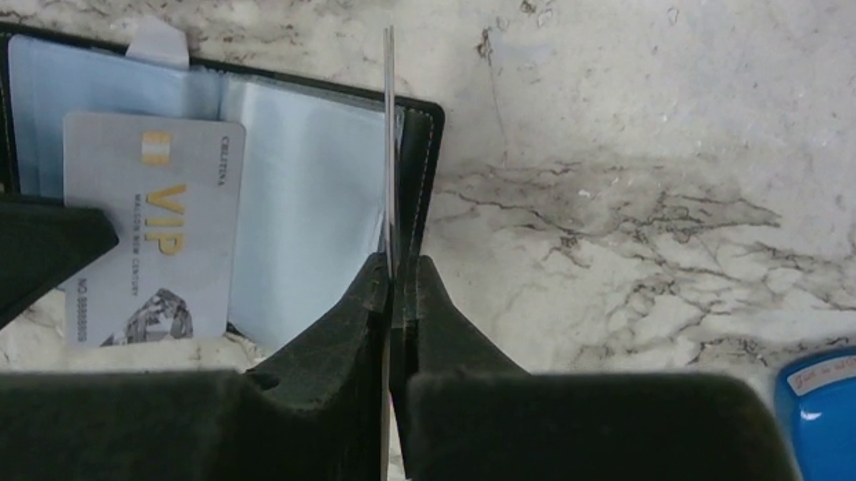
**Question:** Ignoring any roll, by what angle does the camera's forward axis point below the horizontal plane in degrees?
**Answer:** 64 degrees

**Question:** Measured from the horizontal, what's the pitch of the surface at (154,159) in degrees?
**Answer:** 31 degrees

